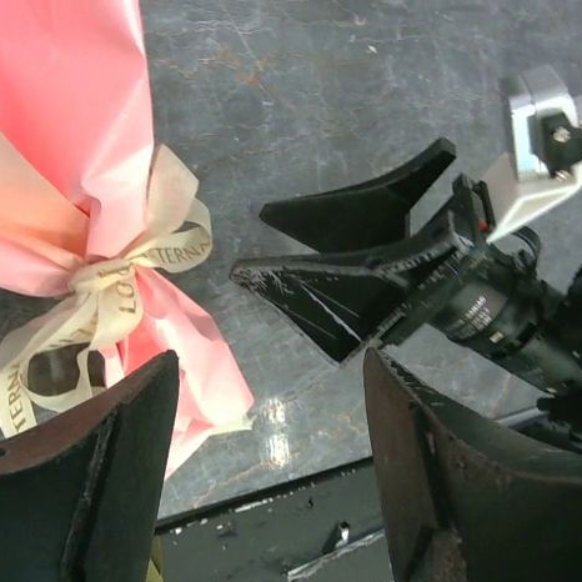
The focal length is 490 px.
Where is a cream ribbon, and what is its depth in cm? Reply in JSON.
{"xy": [103, 309], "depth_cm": 22.1}
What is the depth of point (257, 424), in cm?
35.6
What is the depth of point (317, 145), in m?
0.38
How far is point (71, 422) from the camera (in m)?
0.09
